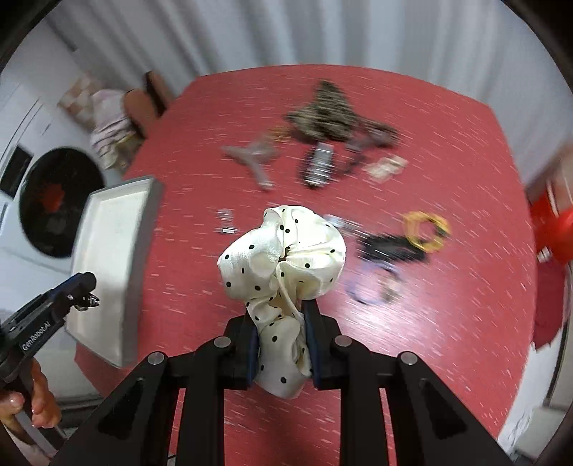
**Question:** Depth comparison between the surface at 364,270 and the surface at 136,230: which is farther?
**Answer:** surface at 136,230

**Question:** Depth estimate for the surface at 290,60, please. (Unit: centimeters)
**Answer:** 51.7

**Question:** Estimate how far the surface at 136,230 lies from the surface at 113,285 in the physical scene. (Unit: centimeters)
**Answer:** 11.2

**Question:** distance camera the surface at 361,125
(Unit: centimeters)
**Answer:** 27.1

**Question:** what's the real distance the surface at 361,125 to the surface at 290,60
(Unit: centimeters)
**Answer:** 48.4

